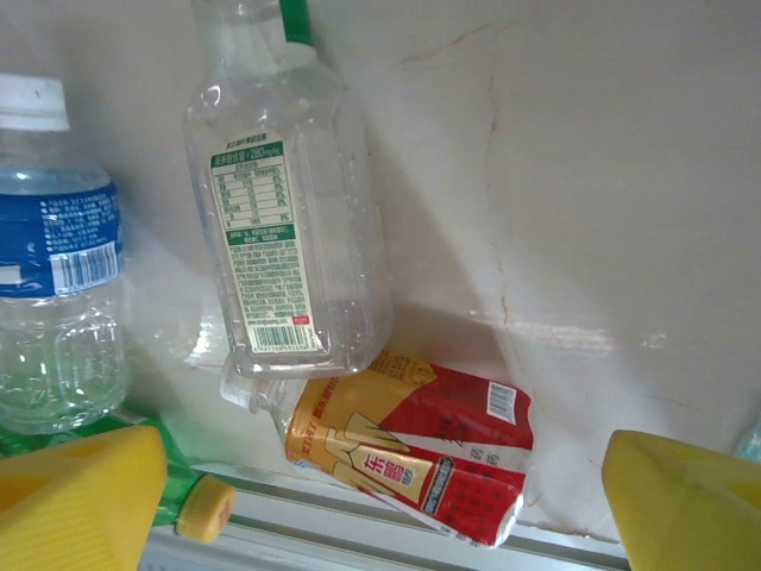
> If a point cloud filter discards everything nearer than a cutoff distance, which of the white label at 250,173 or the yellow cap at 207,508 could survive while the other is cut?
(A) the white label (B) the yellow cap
B
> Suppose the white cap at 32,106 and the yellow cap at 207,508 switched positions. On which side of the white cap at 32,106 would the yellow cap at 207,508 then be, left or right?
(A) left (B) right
A
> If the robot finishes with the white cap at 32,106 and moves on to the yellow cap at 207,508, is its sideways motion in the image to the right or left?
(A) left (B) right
B
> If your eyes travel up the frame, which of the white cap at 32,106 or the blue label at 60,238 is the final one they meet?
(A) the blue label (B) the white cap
B
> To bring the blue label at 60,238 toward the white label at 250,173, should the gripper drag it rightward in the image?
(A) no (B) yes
B
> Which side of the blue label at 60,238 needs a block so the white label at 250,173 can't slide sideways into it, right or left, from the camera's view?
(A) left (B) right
B
